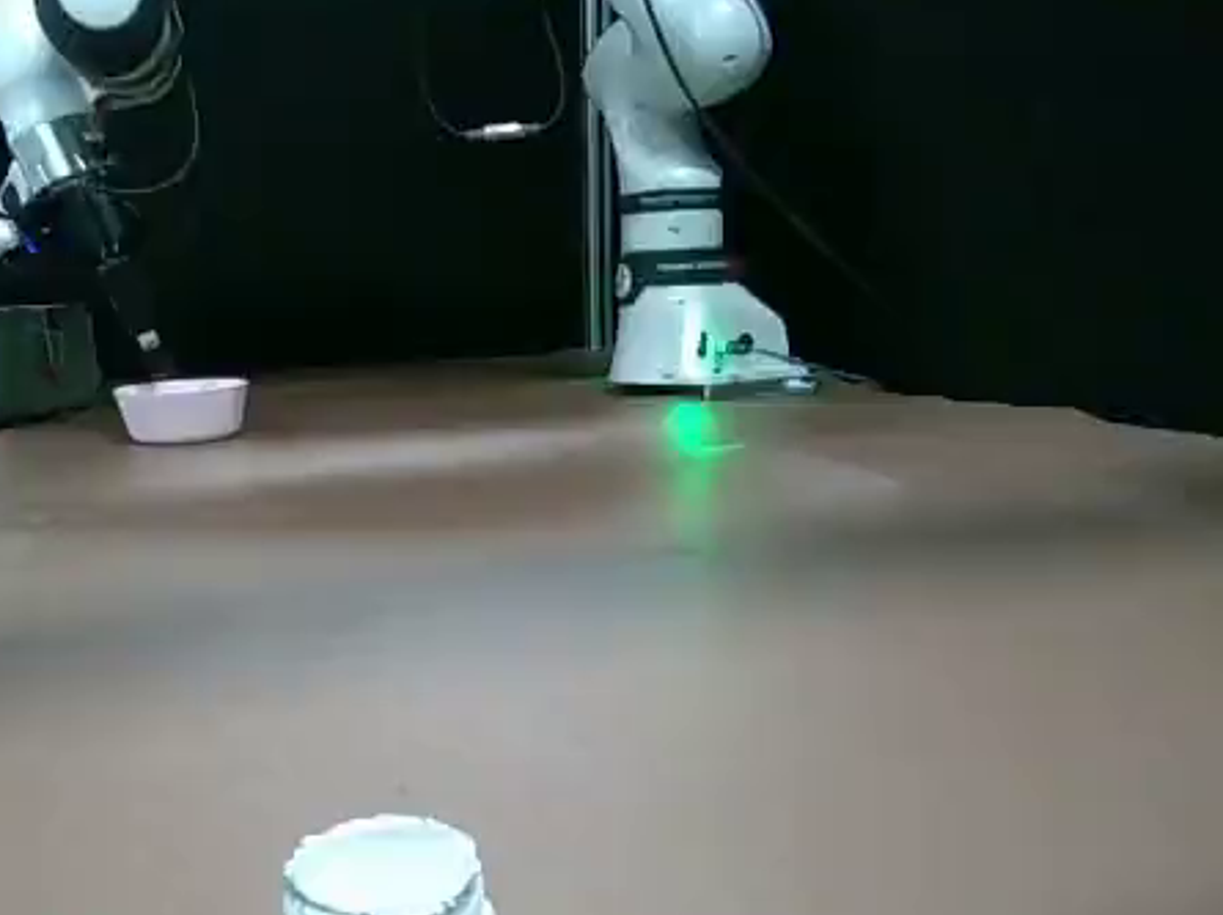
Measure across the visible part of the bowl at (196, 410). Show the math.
Physical size ≈ 10.5 cm
Edge pixels: (122, 414), (243, 408)
Size in the image = √((243 - 122)² + (414 - 408)²) = 121 px
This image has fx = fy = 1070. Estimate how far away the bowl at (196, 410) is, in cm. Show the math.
Distance from the camera = focal length × physical size / size in the image = 1070 × 10.5 / 121 = 92.9 cm
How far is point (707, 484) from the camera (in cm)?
66.0
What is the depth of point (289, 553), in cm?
53.7
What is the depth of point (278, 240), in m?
1.690
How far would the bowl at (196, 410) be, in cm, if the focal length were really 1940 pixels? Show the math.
Distance from the camera = focal length × physical size / size in the image = 1940 × 10.5 / 121 = 168.3 cm
